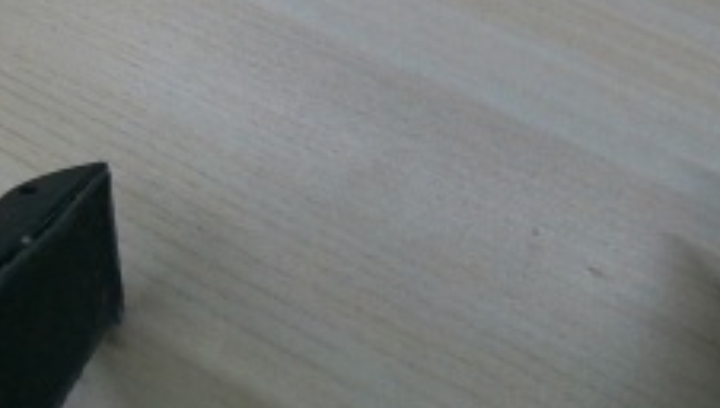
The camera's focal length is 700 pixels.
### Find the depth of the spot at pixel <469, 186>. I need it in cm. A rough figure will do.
11 centimetres

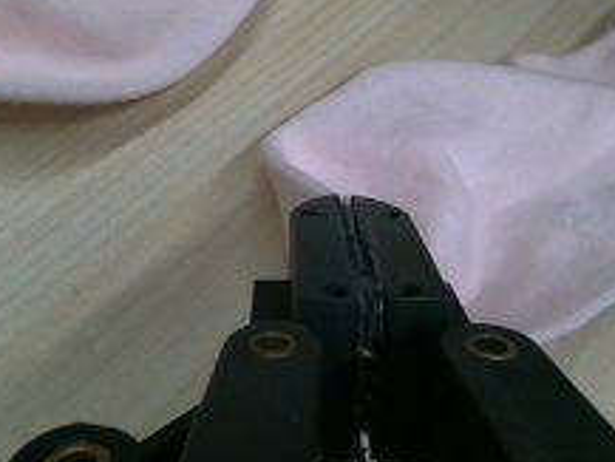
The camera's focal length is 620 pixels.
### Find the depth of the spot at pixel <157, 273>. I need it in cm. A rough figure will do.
12 centimetres

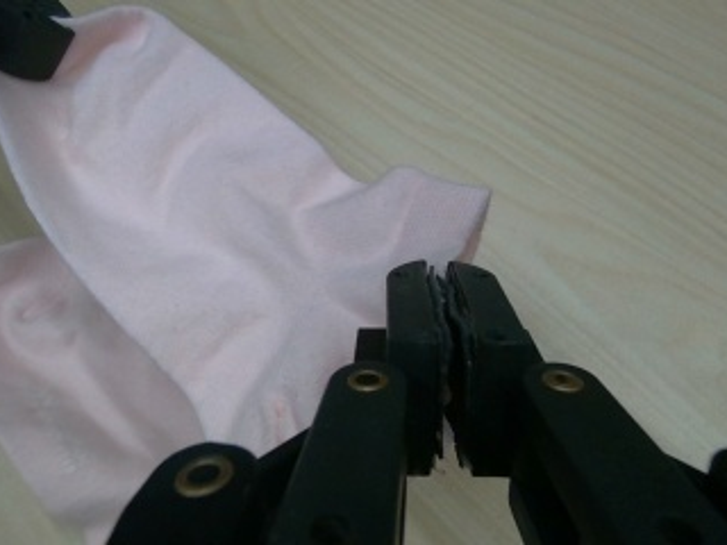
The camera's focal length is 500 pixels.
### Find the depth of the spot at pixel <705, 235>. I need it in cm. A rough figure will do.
20 centimetres

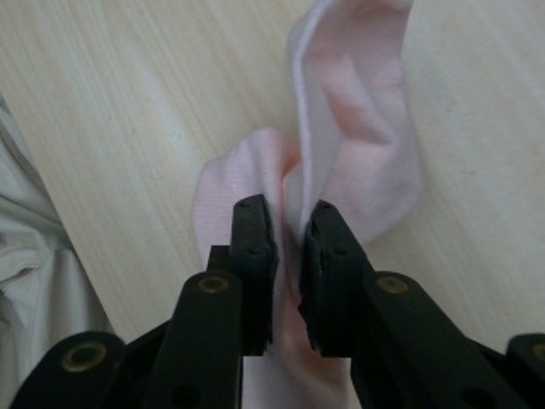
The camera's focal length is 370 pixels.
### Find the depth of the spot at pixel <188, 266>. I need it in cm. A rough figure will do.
16 centimetres

